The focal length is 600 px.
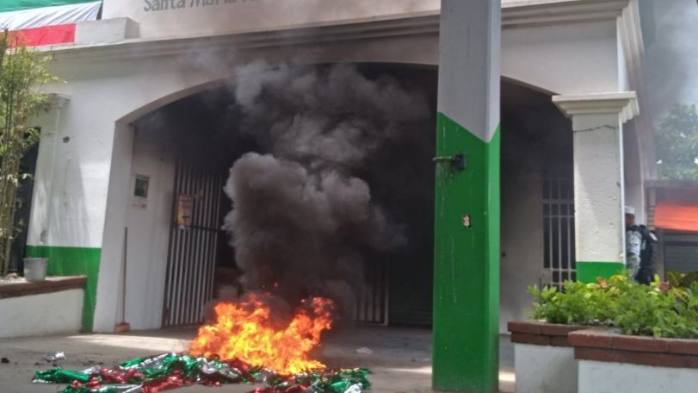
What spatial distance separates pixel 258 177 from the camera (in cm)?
646

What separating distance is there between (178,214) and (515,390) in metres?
6.77

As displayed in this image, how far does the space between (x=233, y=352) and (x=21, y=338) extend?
3.70 meters

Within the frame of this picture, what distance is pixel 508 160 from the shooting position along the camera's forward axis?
979cm

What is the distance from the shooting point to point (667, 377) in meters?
3.79

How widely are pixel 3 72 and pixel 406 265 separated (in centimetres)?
686

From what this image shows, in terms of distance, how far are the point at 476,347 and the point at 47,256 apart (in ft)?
22.0

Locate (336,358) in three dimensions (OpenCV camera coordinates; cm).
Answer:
(-14, 181, 671)

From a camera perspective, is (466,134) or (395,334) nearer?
(466,134)

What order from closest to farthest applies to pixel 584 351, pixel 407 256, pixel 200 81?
1. pixel 584 351
2. pixel 200 81
3. pixel 407 256

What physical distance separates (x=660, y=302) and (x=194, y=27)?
7.00 meters

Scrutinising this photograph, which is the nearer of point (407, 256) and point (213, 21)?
point (213, 21)

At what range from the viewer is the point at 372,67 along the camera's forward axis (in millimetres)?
7874

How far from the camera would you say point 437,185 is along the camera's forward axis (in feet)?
16.7

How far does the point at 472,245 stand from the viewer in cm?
486

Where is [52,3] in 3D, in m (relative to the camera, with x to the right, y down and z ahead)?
(-4.89, -3.17, 9.91)

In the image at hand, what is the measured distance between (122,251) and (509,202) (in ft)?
20.0

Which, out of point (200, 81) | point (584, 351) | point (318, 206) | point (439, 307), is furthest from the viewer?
point (200, 81)

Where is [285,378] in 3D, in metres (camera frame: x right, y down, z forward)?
(-0.53, 1.50, 4.96)

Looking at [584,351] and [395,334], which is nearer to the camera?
[584,351]

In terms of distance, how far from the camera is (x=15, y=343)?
7190 millimetres

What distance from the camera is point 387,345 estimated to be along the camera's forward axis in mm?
8299

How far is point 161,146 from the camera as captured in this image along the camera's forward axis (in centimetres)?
966
